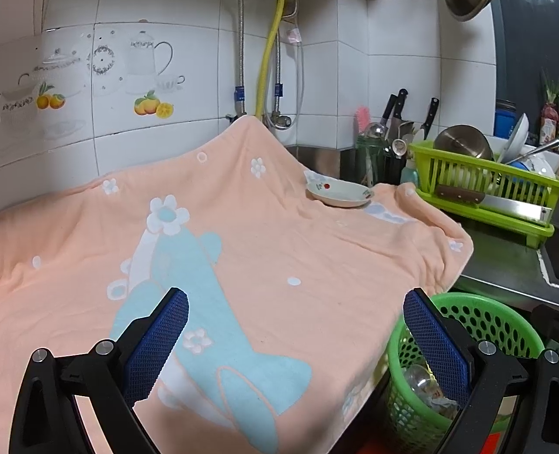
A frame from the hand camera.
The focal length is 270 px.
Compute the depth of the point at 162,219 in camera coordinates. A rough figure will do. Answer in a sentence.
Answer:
The range from the camera to the point at 162,219 is 551 mm.
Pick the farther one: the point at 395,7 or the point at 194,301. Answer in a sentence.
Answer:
Between the point at 395,7 and the point at 194,301, the one lying at greater depth is the point at 395,7.
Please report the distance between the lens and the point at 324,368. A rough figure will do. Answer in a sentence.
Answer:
The camera sees the point at 324,368 at a depth of 254 mm.
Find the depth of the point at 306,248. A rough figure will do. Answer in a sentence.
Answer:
The point at 306,248 sits 480 mm from the camera.
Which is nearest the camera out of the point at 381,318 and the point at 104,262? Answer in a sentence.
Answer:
Of the point at 104,262 and the point at 381,318, the one nearer the lens is the point at 381,318.
